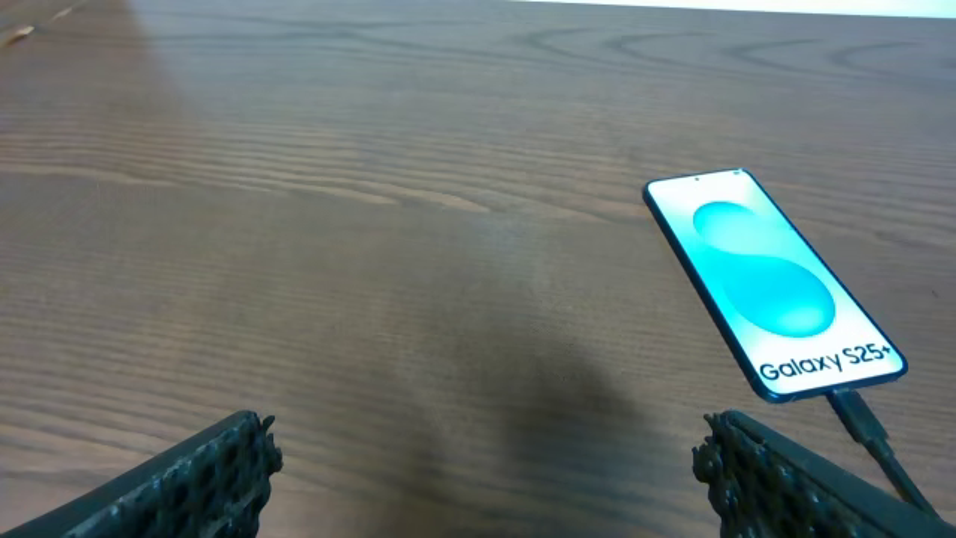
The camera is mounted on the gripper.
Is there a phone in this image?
Yes

